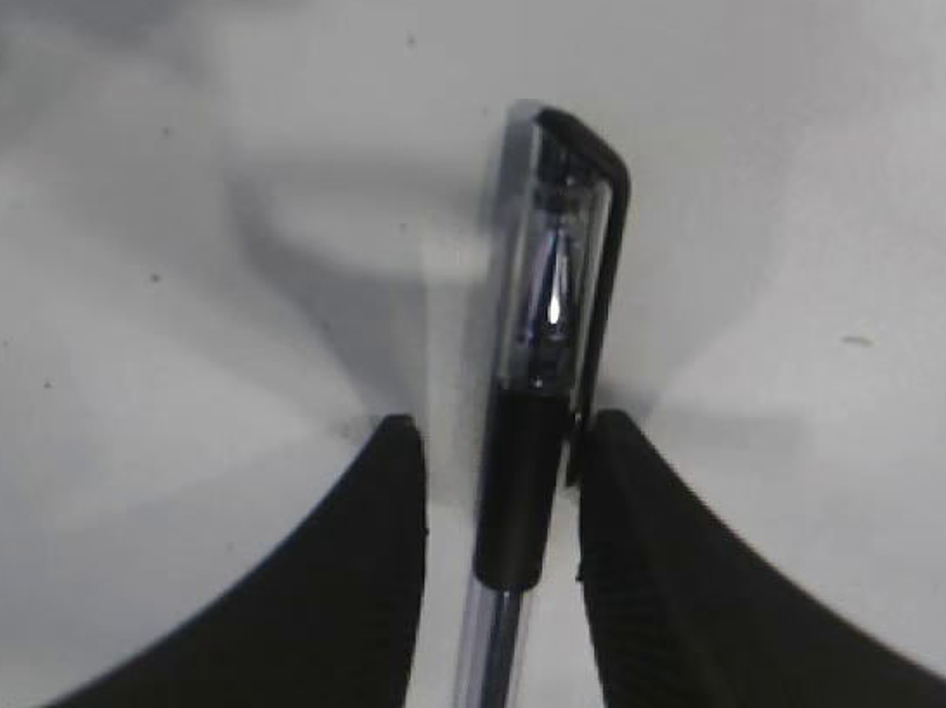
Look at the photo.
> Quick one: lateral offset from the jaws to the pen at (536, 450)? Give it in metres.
right: 0.005
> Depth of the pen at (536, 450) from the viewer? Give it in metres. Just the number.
0.117
